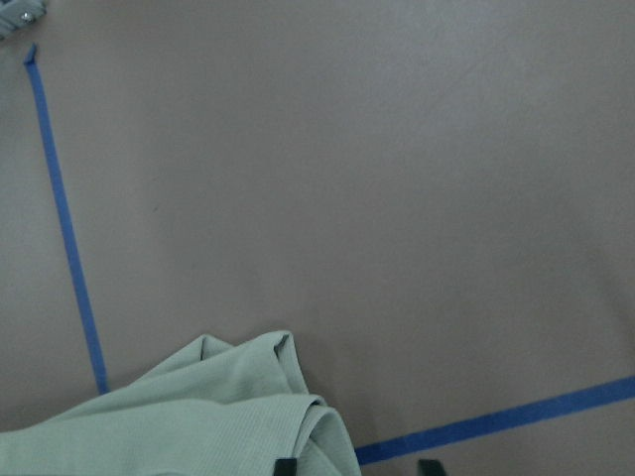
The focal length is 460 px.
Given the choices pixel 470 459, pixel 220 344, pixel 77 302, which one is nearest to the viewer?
pixel 470 459

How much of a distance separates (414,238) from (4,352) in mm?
308

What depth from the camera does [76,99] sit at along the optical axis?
0.345 m

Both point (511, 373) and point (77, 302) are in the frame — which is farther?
point (77, 302)

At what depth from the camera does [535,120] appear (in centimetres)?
25.2

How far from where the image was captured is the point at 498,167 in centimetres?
25.5

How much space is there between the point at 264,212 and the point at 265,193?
0.040 feet

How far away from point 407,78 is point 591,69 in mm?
99

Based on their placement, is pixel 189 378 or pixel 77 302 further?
pixel 77 302

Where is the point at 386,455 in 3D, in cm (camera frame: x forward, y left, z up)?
(25.1, -3.7, -12.0)

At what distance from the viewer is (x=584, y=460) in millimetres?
227

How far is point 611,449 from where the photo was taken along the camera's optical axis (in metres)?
0.224

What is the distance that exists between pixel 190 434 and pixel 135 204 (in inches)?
6.17

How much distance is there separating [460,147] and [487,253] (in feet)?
0.204

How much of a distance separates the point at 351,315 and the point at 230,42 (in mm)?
201

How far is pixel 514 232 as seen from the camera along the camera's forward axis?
0.249 meters

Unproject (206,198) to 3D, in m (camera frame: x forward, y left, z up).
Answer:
(0.304, 0.074, 0.025)

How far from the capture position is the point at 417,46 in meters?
0.276

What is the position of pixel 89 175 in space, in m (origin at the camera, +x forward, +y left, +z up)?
(0.334, 0.167, 0.045)

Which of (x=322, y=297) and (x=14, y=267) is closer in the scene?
(x=322, y=297)

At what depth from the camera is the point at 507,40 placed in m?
0.262

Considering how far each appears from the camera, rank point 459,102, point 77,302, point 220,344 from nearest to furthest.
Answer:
point 459,102 → point 220,344 → point 77,302

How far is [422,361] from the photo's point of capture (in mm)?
253
